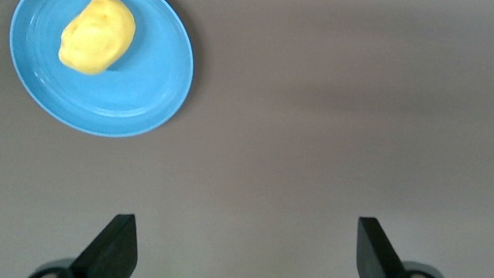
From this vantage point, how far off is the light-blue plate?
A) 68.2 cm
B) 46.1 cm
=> B
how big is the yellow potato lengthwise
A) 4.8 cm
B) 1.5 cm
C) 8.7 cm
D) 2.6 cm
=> C
